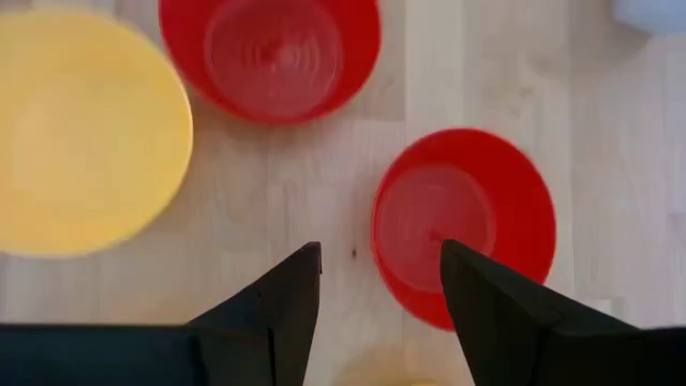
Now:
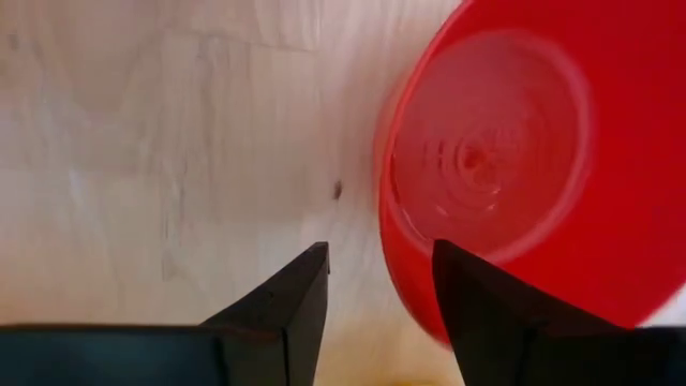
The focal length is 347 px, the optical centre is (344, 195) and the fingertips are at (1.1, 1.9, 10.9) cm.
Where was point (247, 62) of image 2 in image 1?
[304, 193]
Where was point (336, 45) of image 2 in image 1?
[345, 180]
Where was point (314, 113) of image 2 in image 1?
[338, 215]
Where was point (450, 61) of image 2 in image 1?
[405, 183]
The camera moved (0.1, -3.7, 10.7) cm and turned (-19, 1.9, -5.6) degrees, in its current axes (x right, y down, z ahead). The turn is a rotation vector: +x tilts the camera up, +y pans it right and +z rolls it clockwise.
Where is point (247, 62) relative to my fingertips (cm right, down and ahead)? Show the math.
Same point in image 1: (304, 193)
Lens distortion: small
With the camera's turn undone = (304, 193) rotated by (19, -1.9, 5.6) degrees = (296, 68)
Disparity in x = 296 − 247 = 49 px
Pixels from centre = 296 − 344 = -48 px
Depth = (focal length × move right − pixels from centre × move ahead) / disparity = (347 × 0.1 − (-48) × 10.7) / 49 = (34.7 − (-513.6)) / 49 = 548.3 / 49 = 11.2 cm
Right of the camera = (x − centre x) × depth / focal length = (247 − 344) × 11.2 / 347 = -3.1 cm
Down from the camera = (y − centre y) × depth / focal length = (62 − 195) × 11.2 / 347 = -4.3 cm
Offset = (right, down, depth) − fingertips = (-3.1, -4.3, 11.2) − (1.1, 1.9, 10.9) = (-4.2, -6.2, 0.3) cm
If I closed now, would that point be between the fingertips? no
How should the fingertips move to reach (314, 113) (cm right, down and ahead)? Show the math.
Same point in image 1: (338, 215)
Lens distortion: small, but there's too little parallax to triangulate reliably
Depth by eye ≈ 11.8 cm
Right of the camera = (x − centre x) × depth / focal length = (314 − 344) × 11.8 / 347 = -1.0 cm
Down from the camera = (y − centre y) × depth / focal length = (113 − 195) × 11.8 / 347 = -2.8 cm
Offset = (right, down, depth) − fingertips = (-1.0, -2.8, 11.8) − (1.1, 1.9, 10.9) = (-2.1, -4.7, 0.9) cm
If I closed now, would that point be between the fingertips? no
